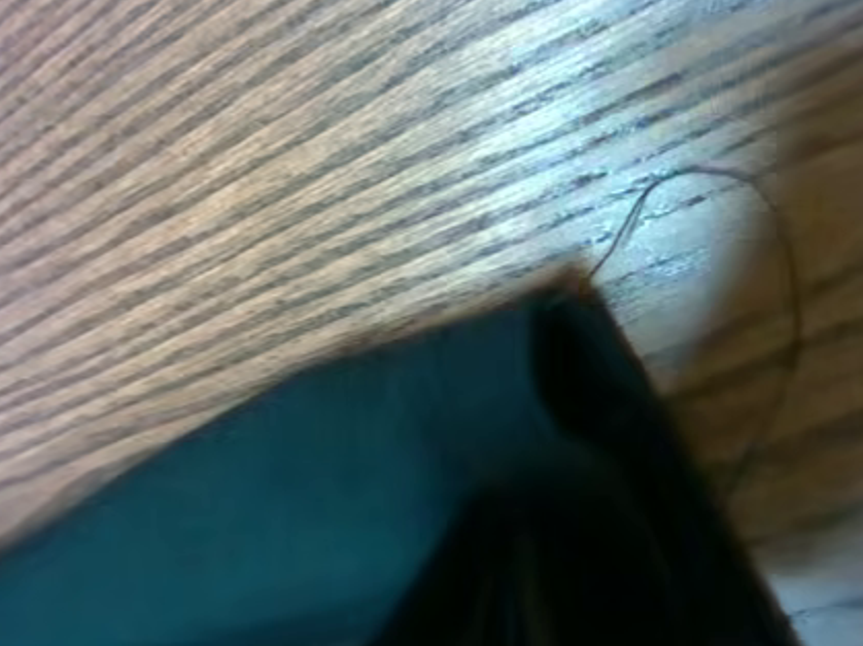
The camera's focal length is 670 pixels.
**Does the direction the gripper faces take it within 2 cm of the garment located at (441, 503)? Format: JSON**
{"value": true}

